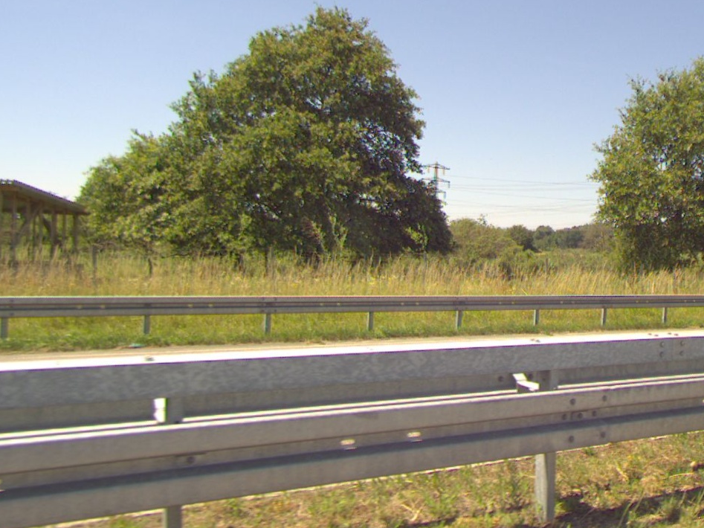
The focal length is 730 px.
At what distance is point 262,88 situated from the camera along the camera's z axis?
1388 inches

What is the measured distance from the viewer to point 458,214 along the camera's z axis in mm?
76289

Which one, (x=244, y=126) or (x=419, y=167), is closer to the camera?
(x=244, y=126)

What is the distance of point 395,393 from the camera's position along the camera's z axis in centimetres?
412

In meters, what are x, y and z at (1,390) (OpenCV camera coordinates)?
(-3.54, 1.25, 8.46)

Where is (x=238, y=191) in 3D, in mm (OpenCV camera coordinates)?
(-4770, -3047, 33430)

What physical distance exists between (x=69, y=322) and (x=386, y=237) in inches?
923

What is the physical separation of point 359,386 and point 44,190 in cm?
3533

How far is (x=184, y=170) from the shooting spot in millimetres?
36684

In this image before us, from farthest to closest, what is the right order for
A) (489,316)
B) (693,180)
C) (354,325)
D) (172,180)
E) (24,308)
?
(172,180) → (693,180) → (489,316) → (354,325) → (24,308)

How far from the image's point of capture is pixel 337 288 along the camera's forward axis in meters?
16.7

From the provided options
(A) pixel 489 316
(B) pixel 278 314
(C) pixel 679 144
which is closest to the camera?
(B) pixel 278 314

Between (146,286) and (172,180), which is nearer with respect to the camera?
(146,286)

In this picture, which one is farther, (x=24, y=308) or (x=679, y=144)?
(x=679, y=144)

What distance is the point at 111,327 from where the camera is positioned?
13.2m

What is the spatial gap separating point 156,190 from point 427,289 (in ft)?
75.9

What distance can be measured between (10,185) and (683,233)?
29.1 m

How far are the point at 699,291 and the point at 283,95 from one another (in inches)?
904

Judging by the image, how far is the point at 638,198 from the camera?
90.5 ft

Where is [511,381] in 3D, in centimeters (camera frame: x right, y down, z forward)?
(96, 68, 436)

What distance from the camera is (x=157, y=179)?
3722 cm

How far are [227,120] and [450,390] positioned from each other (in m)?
32.9

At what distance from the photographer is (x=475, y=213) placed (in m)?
69.4
